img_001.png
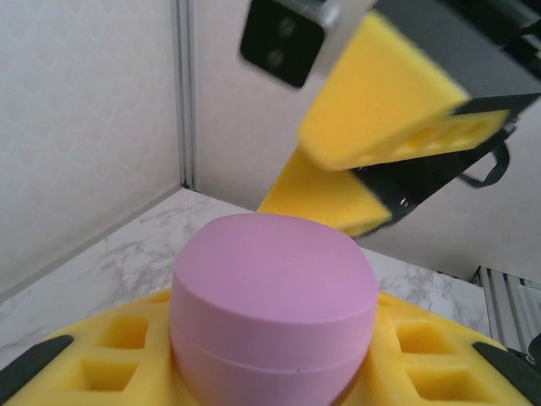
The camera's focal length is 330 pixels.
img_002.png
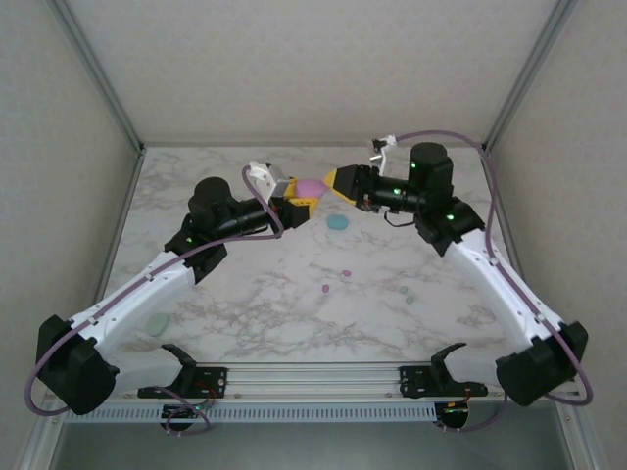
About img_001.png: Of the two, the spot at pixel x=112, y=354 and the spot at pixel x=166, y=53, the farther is the spot at pixel x=166, y=53.
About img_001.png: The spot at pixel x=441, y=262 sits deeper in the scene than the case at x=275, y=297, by 667 mm.
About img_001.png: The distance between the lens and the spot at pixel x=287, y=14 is 152 mm.
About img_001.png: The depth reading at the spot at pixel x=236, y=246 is 63 mm.
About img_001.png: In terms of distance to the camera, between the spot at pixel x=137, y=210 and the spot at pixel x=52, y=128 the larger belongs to the spot at pixel x=137, y=210.
